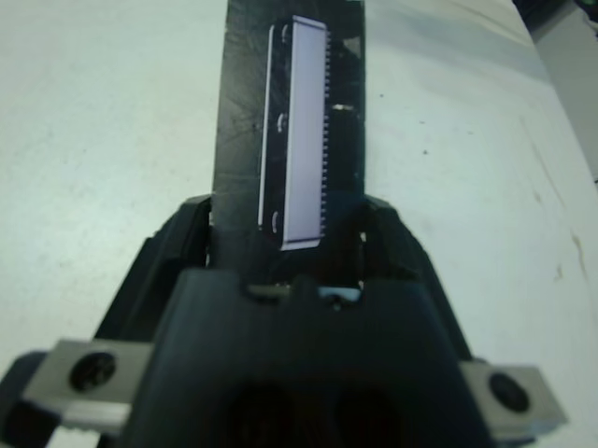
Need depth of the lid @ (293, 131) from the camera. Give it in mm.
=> About 113 mm.
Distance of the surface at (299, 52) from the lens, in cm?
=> About 12.3 cm.
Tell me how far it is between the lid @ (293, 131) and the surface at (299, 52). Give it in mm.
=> About 40 mm.
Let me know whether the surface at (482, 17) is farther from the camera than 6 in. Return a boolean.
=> True
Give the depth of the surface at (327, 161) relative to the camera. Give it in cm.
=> About 11.4 cm.
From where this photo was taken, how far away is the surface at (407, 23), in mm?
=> About 238 mm.
